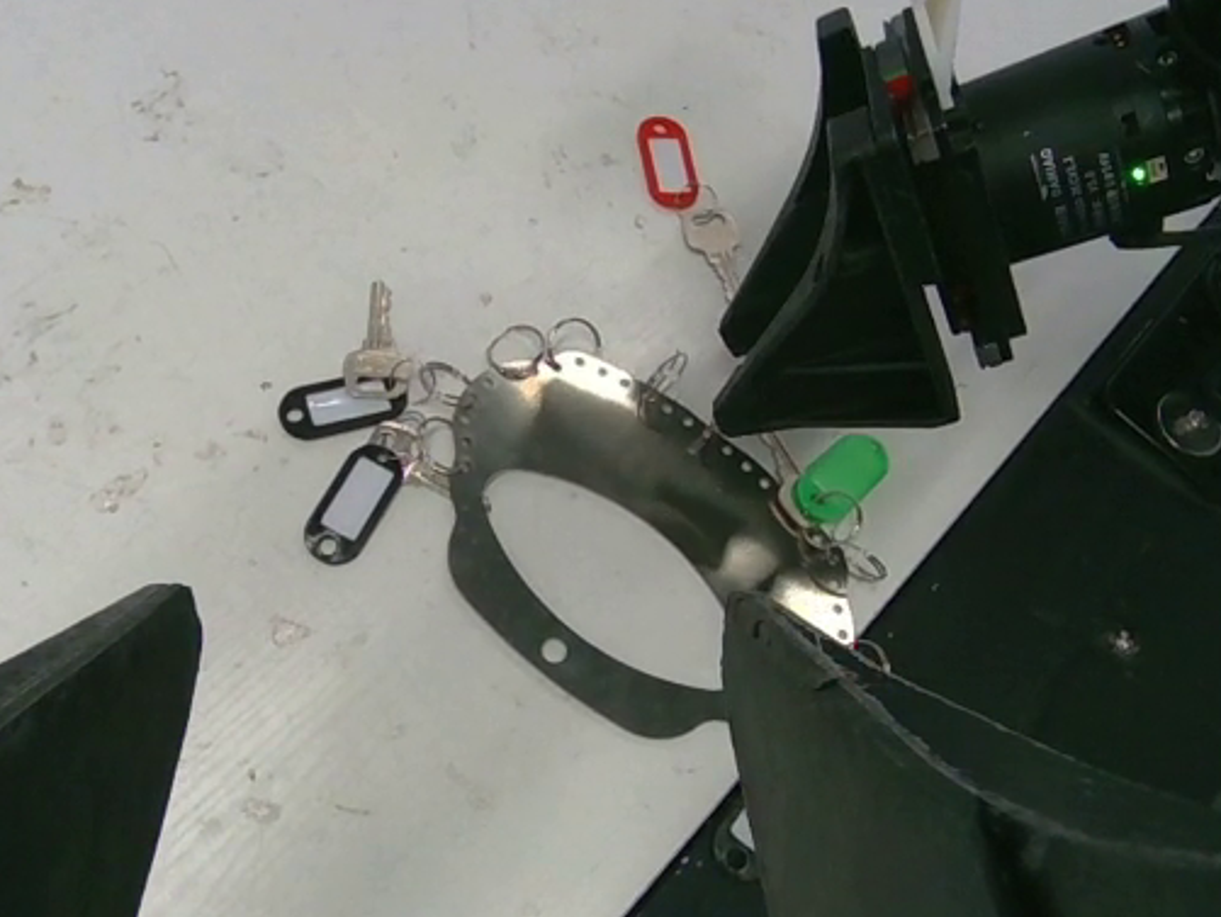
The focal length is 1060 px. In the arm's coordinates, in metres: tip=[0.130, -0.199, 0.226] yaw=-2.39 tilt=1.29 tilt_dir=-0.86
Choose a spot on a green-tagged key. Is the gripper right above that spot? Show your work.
Green-tagged key: pixel (845, 473)
Where the gripper would land: (386, 790)
Error right in the image ≈ 0.171 m
Error up in the image ≈ 0.122 m
Image right, in the arm's axes = (cos(yaw), sin(yaw)) = (cos(-2.39), sin(-2.39)) = (-0.731, -0.683)
Image up, in the arm's axes = (-sin(yaw), cos(yaw)) = (0.683, -0.731)
Move = error right · image right + error up · image up = 0.171 · (-0.731, -0.683) + 0.122 · (0.683, -0.731) = (-0.042, -0.206) m
Goal = tip + move = (0.130, -0.199) + (-0.042, -0.206) = (0.088, -0.405) m
Distance to move = √((-0.042)² + (-0.206)²) = 0.210 m
Lined up (within 0.02 m)? 0.210 ≥ 0.02, so no
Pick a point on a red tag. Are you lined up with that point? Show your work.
Red tag: pixel (667, 147)
Where the gripper would land: (386, 790)
Error right in the image ≈ 0.110 m
Error up in the image ≈ 0.274 m
Image right, in the arm's axes = (cos(yaw), sin(yaw)) = (cos(-2.39), sin(-2.39)) = (-0.731, -0.683)
Image up, in the arm's axes = (-sin(yaw), cos(yaw)) = (0.683, -0.731)
Move = error right · image right + error up · image up = 0.110 · (-0.731, -0.683) + 0.274 · (0.683, -0.731) = (0.107, -0.275) m
Goal = tip + move = (0.130, -0.199) + (0.107, -0.275) = (0.237, -0.474) m
Distance to move = √(0.107² + (-0.275)²) = 0.295 m
Lined up (within 0.02 m)? 0.295 ≥ 0.02, so no
